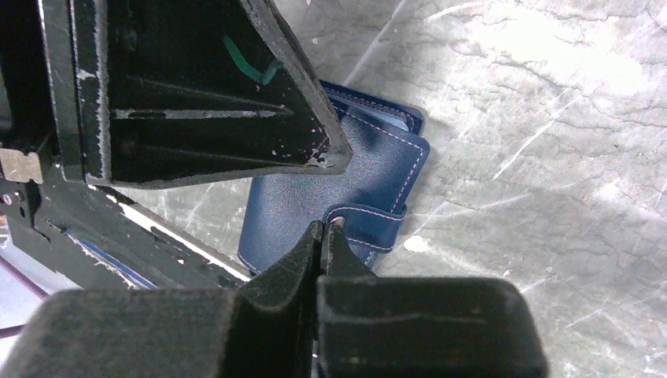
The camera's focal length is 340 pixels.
Depth-wise, of the spot at pixel <436, 83> and the spot at pixel <271, 155>, the nearer is the spot at pixel <271, 155>.
The spot at pixel <609, 196> lies at roughly 13.2 centimetres from the camera.
The scene depth at the spot at pixel <653, 101> is 11.8 centimetres.
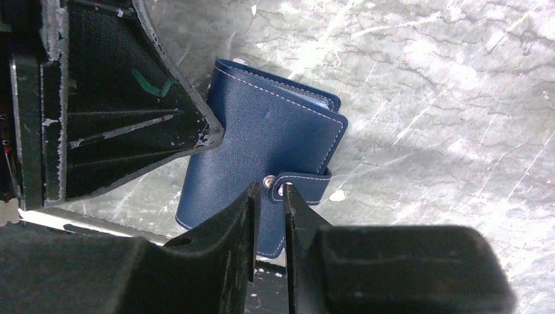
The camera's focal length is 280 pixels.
The spot at pixel <80, 209> lies at roughly 19.7 centimetres from the camera.
The scene depth at the spot at pixel <370, 175> is 18.9 centimetres.
